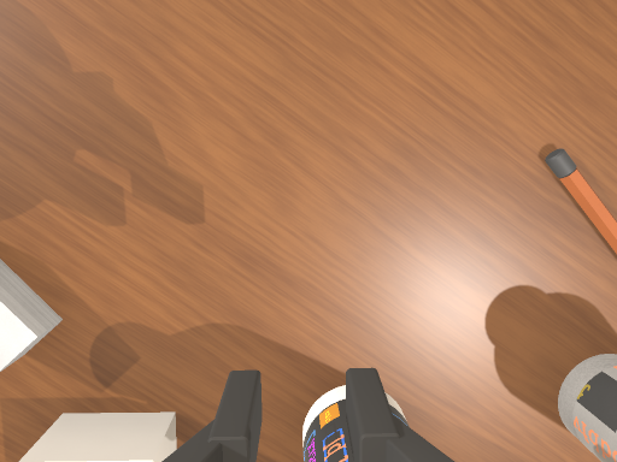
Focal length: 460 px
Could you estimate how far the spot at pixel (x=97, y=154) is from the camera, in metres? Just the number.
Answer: 0.242
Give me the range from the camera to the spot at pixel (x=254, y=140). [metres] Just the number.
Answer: 0.244
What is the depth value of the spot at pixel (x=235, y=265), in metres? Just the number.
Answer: 0.253
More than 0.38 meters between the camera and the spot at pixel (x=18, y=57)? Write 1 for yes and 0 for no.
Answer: 0
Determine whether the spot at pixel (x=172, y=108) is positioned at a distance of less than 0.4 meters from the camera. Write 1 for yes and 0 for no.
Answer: 1
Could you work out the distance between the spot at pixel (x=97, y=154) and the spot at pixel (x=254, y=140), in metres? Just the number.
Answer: 0.082
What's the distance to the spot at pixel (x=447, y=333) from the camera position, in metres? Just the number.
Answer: 0.264
